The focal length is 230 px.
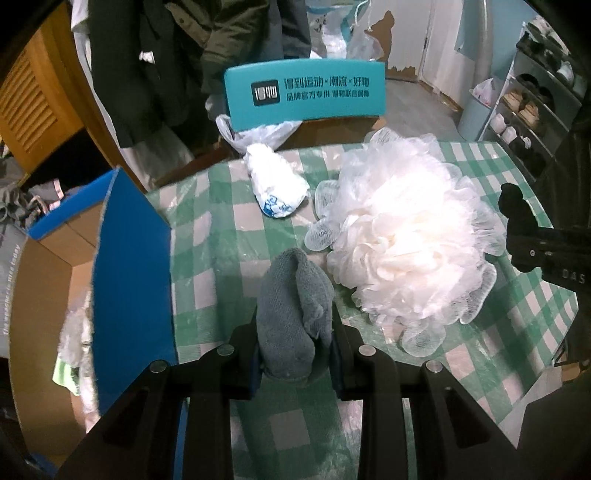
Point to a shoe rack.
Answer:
(528,114)

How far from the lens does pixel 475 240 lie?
124 mm

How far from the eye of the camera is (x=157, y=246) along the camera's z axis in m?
0.207

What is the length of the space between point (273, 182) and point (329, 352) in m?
0.170

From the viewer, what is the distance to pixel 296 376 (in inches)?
3.04

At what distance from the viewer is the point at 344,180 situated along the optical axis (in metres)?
0.181

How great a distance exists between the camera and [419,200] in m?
0.129

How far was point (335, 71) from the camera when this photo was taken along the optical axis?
34.8 centimetres

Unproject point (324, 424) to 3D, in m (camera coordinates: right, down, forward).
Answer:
(0.025, 0.147, 0.147)

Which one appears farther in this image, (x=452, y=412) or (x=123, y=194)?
(x=123, y=194)

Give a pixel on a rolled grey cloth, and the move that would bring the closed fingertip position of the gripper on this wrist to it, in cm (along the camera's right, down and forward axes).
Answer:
(293, 310), offset (0.0, -1.2, -4.9)

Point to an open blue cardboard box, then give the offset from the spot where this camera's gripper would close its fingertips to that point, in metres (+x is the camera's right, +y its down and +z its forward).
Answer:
[129,280], offset (-0.129, -0.010, 0.012)

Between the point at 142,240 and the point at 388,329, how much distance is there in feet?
0.810

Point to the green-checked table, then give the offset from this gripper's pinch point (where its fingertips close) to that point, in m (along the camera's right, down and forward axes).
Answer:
(207,236), offset (-0.091, -0.048, 0.094)

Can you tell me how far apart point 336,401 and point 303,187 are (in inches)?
7.89

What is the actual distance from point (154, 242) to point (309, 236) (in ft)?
0.518

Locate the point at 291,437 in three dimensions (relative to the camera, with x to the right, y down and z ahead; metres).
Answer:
(-0.002, 0.156, 0.139)

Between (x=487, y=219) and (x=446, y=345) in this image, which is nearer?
(x=487, y=219)

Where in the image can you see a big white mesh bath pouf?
(402,240)

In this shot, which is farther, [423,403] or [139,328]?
[139,328]

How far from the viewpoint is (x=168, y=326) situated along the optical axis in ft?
0.614

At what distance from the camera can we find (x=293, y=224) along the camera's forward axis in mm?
237

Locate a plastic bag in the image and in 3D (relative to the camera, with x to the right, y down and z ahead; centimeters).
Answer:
[258, 134], at (-7.0, -22.5, 40.4)
